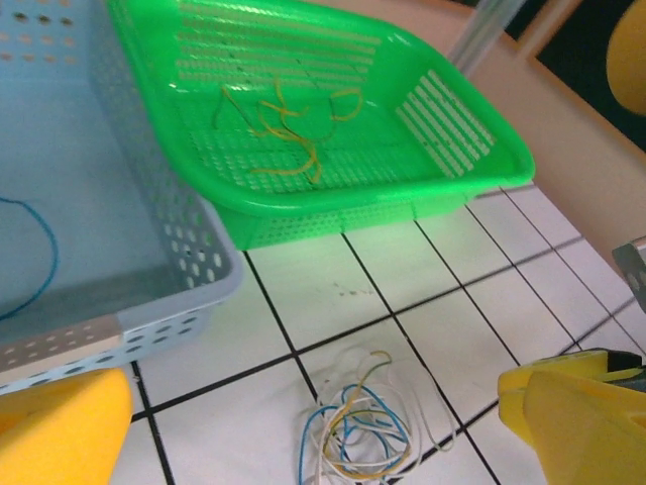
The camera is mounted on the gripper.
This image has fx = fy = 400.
Compare point (496, 453) with point (235, 256): which one is closer to the camera? Answer in a sentence.
Answer: Looking at point (496, 453) and point (235, 256), the camera sits closer to point (235, 256).
Please determine whether point (241, 388) is closer to the camera than point (529, 197).
Answer: yes
Tell me how far into the scene point (574, 309) sits, measured from the camera. In metres, please. Answer in a sentence.
Answer: The distance between the lens and point (574, 309) is 0.451 m.
